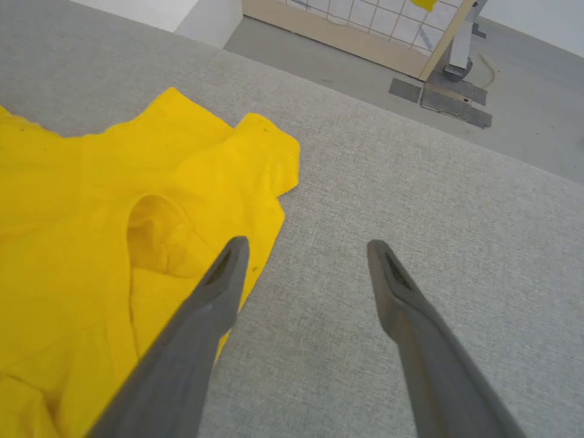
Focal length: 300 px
Input: Could you estimate how far pixel (2,254) is from the camera?
Output: about 13.5 centimeters
Input: Say the depth of pixel (513,122).
Output: about 68.0 centimeters
Input: the depth at pixel (298,398)?
Output: about 15.3 centimeters
Input: Verify: pixel (201,140) has smaller depth from the camera than pixel (236,399). (yes/no)
Output: no
Input: does the camera sit more than 30 centimeters from pixel (282,283)
(yes/no)
Output: no
